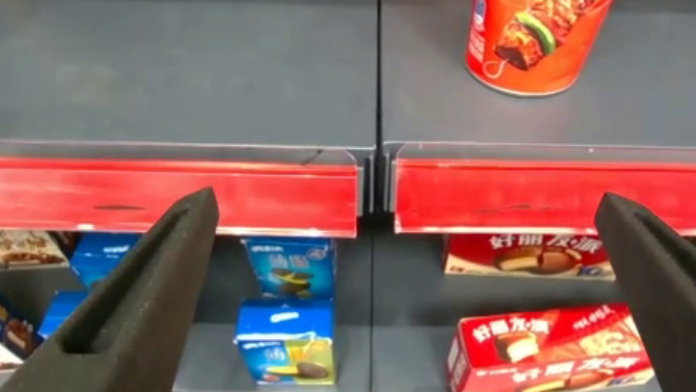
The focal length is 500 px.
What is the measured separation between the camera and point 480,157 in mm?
248

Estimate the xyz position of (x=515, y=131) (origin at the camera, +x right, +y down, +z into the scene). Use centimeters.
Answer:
(8.7, -3.3, 25.2)

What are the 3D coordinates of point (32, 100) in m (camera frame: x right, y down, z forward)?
(-0.176, -0.053, 0.288)

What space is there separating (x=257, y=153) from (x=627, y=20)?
0.251 meters

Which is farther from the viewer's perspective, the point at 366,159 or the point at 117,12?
the point at 117,12

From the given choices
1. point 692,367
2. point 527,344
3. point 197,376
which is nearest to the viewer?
point 692,367

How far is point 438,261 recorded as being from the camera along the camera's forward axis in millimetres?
664

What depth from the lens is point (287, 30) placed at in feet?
1.048

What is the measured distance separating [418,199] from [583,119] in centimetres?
9.8

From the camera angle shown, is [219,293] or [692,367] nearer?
[692,367]

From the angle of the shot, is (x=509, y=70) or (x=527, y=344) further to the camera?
(x=527, y=344)

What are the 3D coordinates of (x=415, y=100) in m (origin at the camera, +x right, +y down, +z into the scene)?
(0.038, -0.052, 0.272)

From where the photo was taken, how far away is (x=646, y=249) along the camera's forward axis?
9.9 centimetres

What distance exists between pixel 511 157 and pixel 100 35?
0.872 feet

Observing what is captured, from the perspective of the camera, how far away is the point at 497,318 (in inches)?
19.55

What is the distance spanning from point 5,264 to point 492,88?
2.183ft

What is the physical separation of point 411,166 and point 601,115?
108mm

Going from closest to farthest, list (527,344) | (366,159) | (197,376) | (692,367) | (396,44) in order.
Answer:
1. (692,367)
2. (366,159)
3. (396,44)
4. (527,344)
5. (197,376)

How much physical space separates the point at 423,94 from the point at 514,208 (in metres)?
0.080

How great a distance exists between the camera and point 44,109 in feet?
0.928

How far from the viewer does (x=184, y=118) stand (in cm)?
27.2

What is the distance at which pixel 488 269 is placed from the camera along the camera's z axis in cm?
64.7

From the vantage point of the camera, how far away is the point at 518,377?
1.589 feet
